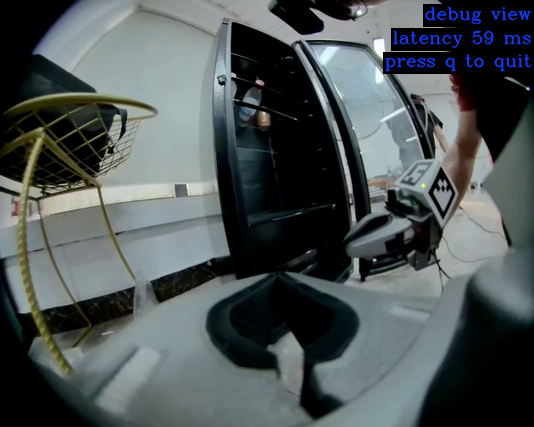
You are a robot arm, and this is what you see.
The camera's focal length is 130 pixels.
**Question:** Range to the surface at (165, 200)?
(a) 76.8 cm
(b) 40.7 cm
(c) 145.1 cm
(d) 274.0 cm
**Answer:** (b) 40.7 cm

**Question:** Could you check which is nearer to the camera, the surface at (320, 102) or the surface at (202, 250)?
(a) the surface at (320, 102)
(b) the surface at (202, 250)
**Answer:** (a) the surface at (320, 102)

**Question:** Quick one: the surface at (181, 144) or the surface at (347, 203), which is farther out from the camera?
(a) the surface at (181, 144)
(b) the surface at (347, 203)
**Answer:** (a) the surface at (181, 144)

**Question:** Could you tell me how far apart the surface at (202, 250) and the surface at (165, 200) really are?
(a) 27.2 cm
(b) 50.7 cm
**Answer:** (a) 27.2 cm

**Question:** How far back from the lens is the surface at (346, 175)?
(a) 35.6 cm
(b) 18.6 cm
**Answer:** (a) 35.6 cm

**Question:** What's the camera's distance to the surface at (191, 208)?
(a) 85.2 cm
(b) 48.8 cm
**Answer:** (b) 48.8 cm

